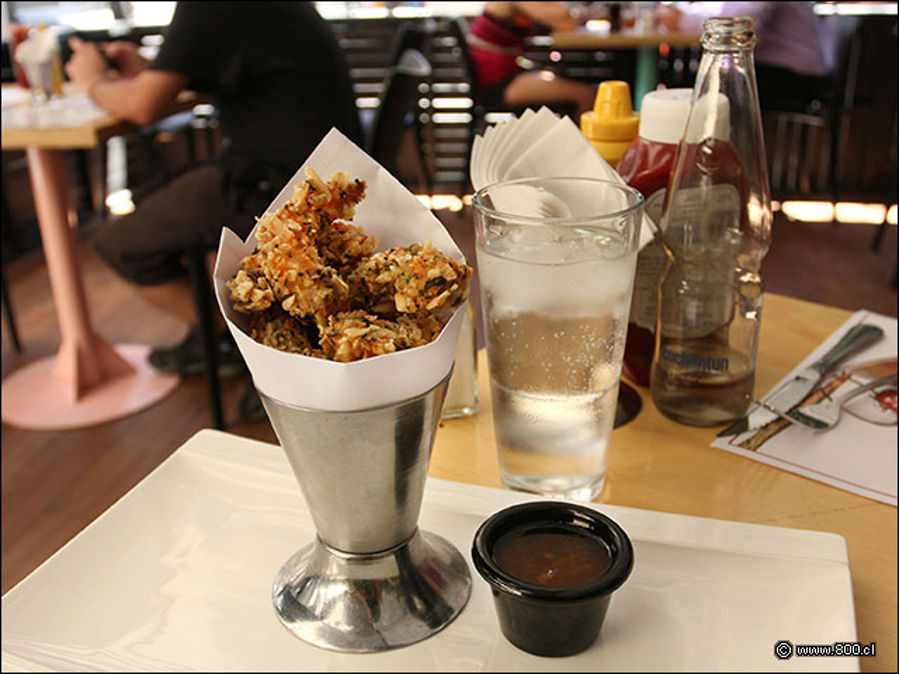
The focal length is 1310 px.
Operator: How far is the red ketchup bottle at <652, 187> from me, looking through this camera? Use centimetres. Number only.
Robot: 71.5
Operator: How far is the silver knife at <805, 379> from me, looking through this camera? Use centimetres. Number only.
Robot: 76.4
Operator: How far is the glass bottle at <715, 239> from me, looking through this camera? Use centimetres. Number only.
Robot: 70.3
Operator: How far is the spot at <812, 575> from me, looking through this camera? Use centimetres. Number only.
Robot: 57.3
Operator: How far is the drinking glass at <555, 323> from me, looking through this camera? Use centimetres. Number only.
Robot: 60.1
